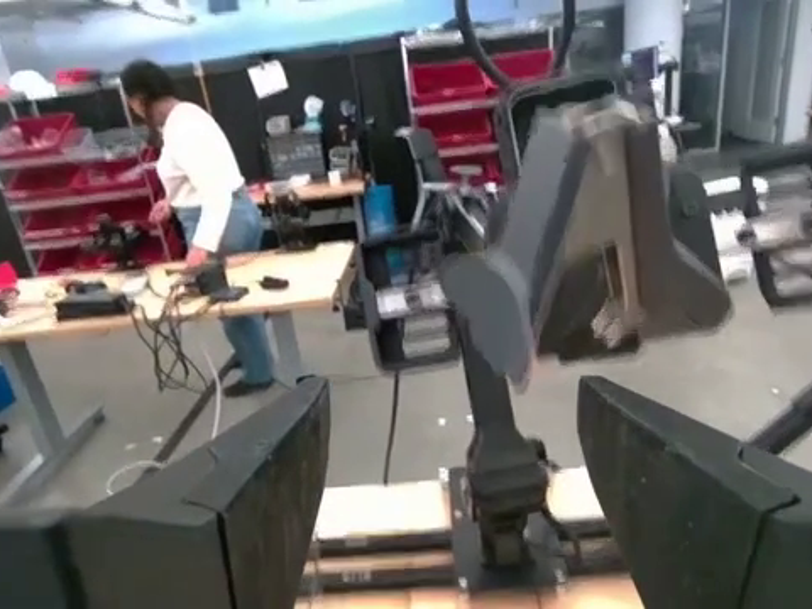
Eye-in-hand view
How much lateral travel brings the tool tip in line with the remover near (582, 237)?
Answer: 2.4 centimetres to the right
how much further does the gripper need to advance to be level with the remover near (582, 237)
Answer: 1.0 centimetres
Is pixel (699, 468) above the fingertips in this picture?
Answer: no
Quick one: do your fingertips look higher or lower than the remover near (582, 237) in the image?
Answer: lower
